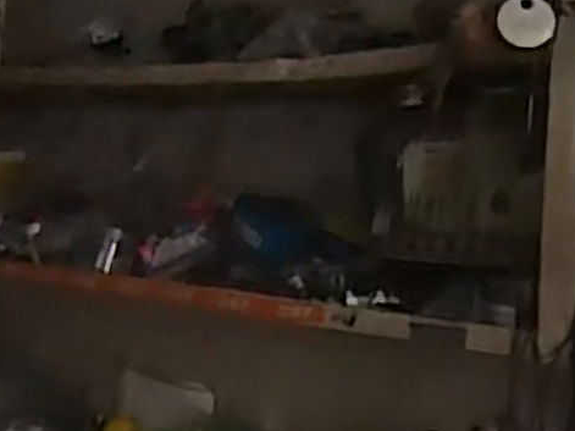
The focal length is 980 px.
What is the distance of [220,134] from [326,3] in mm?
295

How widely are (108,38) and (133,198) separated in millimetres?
279

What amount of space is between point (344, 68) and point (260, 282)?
431 millimetres

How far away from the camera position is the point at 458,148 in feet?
3.51

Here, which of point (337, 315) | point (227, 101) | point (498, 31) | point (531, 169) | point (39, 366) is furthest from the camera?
point (39, 366)

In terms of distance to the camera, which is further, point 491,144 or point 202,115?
point 202,115

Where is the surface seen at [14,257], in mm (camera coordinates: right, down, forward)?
(-438, 66, 1575)

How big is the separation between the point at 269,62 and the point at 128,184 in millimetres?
585

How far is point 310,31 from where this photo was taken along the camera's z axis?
114.2 cm

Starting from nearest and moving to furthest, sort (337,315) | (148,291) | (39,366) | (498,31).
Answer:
(498,31) → (337,315) → (148,291) → (39,366)

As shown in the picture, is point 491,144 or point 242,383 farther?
point 242,383

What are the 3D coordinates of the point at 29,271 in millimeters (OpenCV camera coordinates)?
(-391, 85, 1494)

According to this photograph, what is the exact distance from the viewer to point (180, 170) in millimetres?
1670

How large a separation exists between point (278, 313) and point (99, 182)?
2.077ft

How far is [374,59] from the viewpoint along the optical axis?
108.1 centimetres

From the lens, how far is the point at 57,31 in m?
1.66

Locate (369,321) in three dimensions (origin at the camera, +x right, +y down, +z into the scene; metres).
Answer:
(0.088, 0.114, 1.058)

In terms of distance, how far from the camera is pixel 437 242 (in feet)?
3.59

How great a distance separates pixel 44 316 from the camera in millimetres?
1885

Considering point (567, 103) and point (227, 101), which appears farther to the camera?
point (227, 101)

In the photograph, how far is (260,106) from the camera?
162.4 centimetres

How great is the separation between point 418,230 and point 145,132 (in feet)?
2.35

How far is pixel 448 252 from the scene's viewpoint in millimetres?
1086
